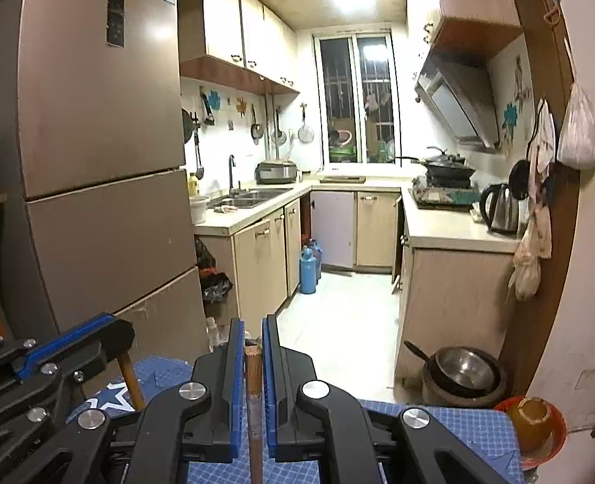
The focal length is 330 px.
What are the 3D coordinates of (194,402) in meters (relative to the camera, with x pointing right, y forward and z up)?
(-0.025, 0.073, -0.041)

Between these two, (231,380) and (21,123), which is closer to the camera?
(231,380)

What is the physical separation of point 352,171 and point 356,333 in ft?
5.508

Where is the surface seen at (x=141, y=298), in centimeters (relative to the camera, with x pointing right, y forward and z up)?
(-44.5, 86.6, -16.6)

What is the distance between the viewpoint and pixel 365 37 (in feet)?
8.980

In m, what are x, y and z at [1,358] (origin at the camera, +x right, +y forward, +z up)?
(-0.131, 0.096, -0.055)

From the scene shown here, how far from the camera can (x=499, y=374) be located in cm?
108.3

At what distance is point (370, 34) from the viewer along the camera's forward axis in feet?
8.824

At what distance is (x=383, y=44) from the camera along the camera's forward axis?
2.728m

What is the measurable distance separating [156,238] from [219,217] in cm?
77.0

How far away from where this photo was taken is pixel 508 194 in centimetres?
119.9

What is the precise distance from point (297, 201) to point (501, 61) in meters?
1.725

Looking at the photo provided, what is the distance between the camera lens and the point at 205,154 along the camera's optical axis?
2.173 m

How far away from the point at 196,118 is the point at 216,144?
0.929ft

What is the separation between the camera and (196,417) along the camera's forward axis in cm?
7.2

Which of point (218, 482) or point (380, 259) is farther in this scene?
point (380, 259)

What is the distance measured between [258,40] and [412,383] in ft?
7.593

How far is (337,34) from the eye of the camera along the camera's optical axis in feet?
9.058

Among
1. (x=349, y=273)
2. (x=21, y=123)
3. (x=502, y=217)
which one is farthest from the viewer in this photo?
(x=349, y=273)

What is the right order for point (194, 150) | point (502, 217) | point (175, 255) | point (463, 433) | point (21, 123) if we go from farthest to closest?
point (194, 150) → point (502, 217) → point (175, 255) → point (21, 123) → point (463, 433)

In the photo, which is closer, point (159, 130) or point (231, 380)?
point (231, 380)

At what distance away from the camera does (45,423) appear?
0.069 meters

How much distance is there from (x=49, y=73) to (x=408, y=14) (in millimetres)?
2617
